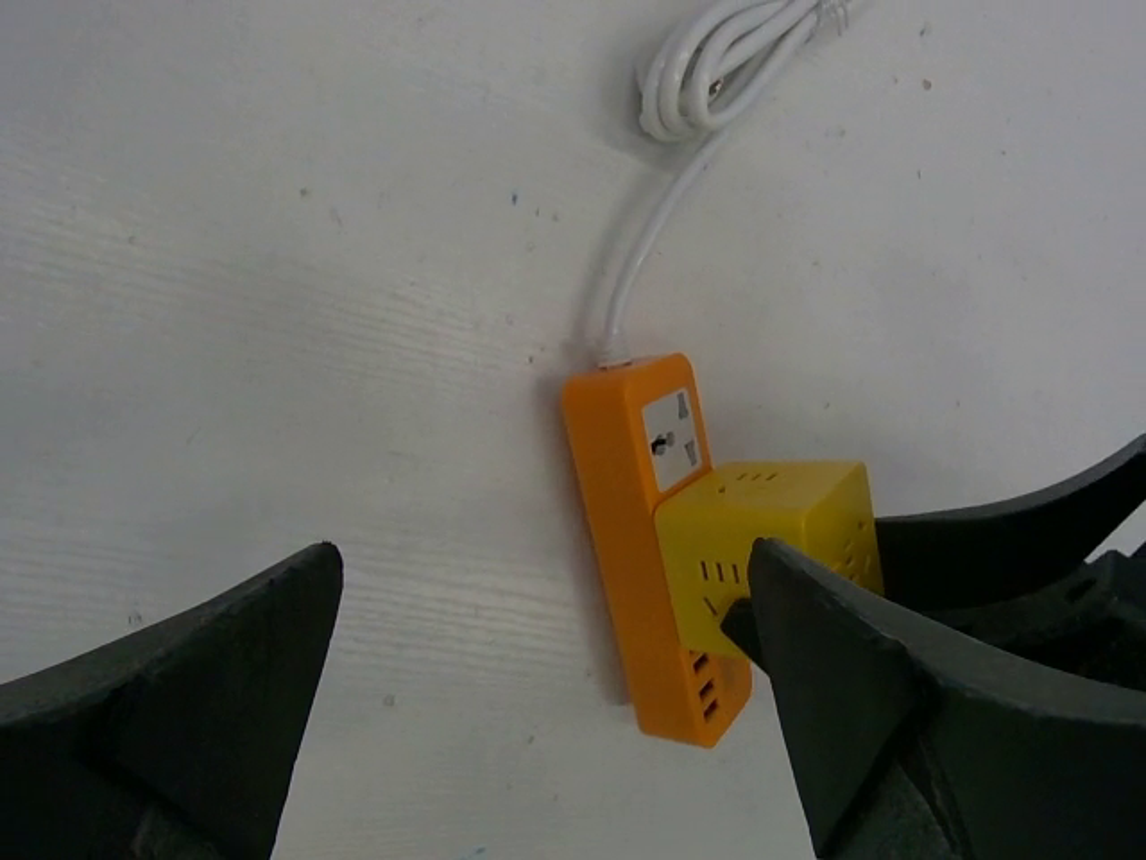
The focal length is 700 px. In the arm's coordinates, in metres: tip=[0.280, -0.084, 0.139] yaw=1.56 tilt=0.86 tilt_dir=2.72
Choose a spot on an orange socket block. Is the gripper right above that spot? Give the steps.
Orange socket block: pixel (634, 425)
Where the gripper would land: (413, 477)
Error right in the image ≈ 0.068 m
Error up in the image ≈ 0.021 m
Image right, in the arm's axes = (cos(yaw), sin(yaw)) = (cos(1.56), sin(1.56)) = (0.011, 1.000)
Image up, in the arm's axes = (-sin(yaw), cos(yaw)) = (-1.000, 0.011)
Move = error right × image right + error up × image up = 0.068 × (0.011, 1.000) + 0.021 × (-1.000, 0.011) = (-0.020, 0.068) m
Goal = tip + move = (0.280, -0.084) + (-0.020, 0.068) = (0.260, -0.016) m
Distance to move = √((-0.020)² + 0.068²) = 0.071 m
Lined up (within 0.02 m)? 0.071 ≥ 0.02, so no
